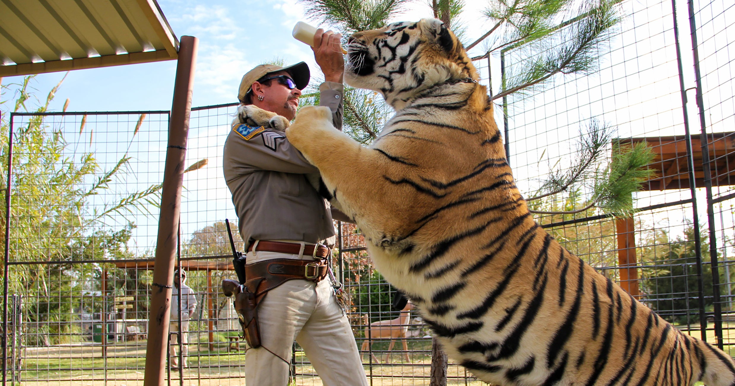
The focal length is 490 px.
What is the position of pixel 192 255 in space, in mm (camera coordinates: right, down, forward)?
(-2318, 832, 6527)

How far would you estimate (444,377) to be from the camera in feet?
15.6

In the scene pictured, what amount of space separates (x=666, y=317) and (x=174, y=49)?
6744 millimetres

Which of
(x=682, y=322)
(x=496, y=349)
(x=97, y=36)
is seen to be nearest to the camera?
(x=496, y=349)

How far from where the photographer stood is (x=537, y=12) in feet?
16.0

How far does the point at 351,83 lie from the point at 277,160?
2.27ft

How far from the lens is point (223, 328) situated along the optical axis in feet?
23.5

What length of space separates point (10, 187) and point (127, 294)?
2791mm

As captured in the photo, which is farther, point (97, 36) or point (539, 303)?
point (97, 36)

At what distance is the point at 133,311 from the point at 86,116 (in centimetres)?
331

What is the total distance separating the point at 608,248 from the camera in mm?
5574

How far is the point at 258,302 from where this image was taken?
91.3 inches

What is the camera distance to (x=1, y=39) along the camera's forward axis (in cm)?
420

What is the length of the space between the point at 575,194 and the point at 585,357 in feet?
10.9

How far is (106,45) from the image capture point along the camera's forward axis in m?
4.32

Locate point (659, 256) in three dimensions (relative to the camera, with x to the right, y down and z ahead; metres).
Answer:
(3.69, 0.80, 6.23)

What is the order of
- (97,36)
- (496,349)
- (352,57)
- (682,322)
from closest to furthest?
(496,349), (352,57), (97,36), (682,322)

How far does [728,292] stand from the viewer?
5.04 meters

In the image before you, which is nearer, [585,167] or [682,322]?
[585,167]

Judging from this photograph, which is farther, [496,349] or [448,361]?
[448,361]

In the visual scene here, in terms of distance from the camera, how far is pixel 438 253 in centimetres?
207

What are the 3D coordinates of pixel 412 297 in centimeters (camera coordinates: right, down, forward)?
(19, 45, 213)

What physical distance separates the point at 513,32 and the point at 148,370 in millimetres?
4611
